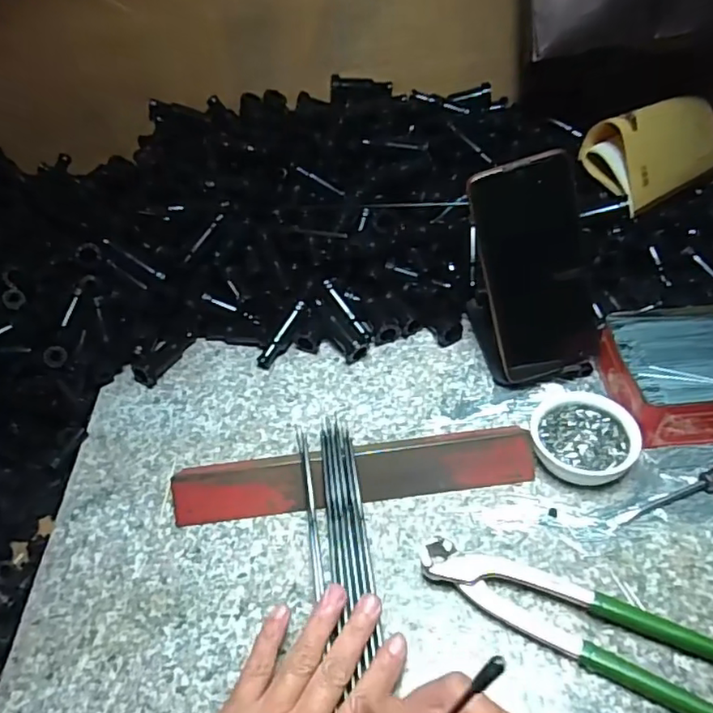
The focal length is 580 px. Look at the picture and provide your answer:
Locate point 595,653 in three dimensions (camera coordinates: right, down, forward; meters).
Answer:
(0.136, 0.169, 0.329)

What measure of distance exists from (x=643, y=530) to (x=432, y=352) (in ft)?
0.72

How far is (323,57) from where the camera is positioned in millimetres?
623

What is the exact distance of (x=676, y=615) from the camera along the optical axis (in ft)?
1.15

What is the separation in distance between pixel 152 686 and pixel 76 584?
0.10 m

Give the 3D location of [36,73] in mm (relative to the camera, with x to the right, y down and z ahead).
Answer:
(-349, -310, 634)

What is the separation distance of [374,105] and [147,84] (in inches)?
9.81

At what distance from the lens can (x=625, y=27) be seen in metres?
0.51

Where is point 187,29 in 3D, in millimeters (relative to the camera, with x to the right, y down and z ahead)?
(-176, -341, 605)

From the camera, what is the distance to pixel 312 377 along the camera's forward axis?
0.52 metres

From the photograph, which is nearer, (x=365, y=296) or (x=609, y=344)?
(x=609, y=344)

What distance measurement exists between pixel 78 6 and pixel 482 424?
0.57m

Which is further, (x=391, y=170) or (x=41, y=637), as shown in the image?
(x=391, y=170)

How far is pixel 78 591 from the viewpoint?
1.293ft

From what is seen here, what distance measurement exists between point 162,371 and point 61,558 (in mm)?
181

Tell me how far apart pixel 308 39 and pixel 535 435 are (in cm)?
47.5

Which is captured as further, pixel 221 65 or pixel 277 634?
pixel 221 65

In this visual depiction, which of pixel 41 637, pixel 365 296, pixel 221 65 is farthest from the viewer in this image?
pixel 221 65

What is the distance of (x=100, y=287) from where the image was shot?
0.54 meters

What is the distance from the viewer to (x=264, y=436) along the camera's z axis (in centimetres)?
47.4

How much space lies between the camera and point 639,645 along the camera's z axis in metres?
0.34

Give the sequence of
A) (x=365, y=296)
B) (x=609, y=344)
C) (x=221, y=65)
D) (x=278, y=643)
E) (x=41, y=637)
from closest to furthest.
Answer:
(x=278, y=643)
(x=41, y=637)
(x=609, y=344)
(x=365, y=296)
(x=221, y=65)

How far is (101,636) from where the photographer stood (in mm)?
371
